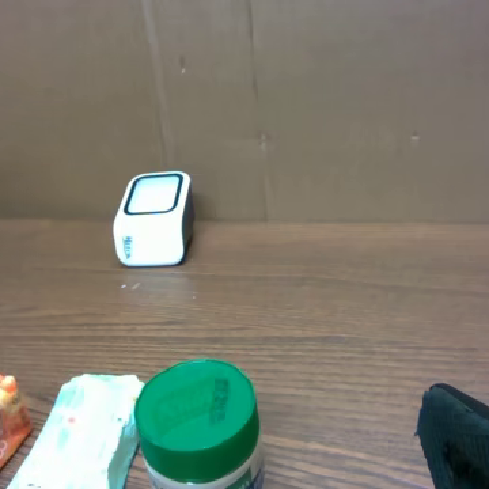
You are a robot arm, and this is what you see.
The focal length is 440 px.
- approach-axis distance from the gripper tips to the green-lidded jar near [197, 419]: 95 millimeters
